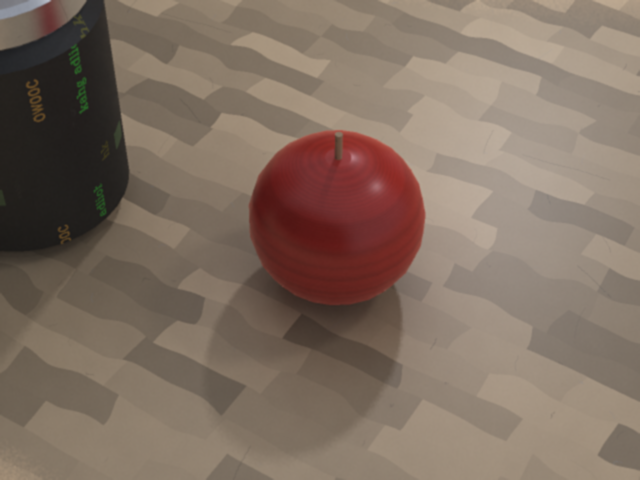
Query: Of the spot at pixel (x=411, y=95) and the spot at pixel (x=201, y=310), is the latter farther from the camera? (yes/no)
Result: no
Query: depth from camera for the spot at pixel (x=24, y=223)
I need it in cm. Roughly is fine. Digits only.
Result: 42
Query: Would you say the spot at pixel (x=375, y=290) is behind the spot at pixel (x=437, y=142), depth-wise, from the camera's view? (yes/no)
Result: no
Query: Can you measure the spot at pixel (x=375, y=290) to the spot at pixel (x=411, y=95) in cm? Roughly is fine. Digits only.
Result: 13
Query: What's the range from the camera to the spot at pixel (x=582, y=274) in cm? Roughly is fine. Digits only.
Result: 43
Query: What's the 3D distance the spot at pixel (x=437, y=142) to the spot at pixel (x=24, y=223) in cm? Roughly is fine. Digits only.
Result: 17
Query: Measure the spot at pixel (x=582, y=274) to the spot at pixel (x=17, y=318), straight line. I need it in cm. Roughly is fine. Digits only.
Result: 20
